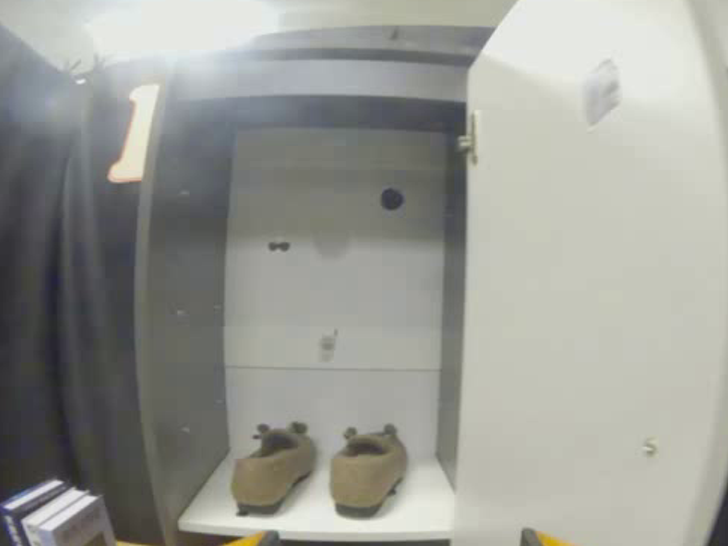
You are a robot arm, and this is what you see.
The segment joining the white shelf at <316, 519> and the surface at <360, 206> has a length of 543 millimeters.
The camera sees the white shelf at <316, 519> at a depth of 514 millimeters.
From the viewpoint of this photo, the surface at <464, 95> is 530 millimeters away.
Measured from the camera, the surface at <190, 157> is 607 millimeters away.
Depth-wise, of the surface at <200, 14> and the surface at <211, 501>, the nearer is the surface at <211, 501>.
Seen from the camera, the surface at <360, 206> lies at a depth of 803 millimeters.
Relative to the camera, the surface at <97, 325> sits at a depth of 1018 millimeters.
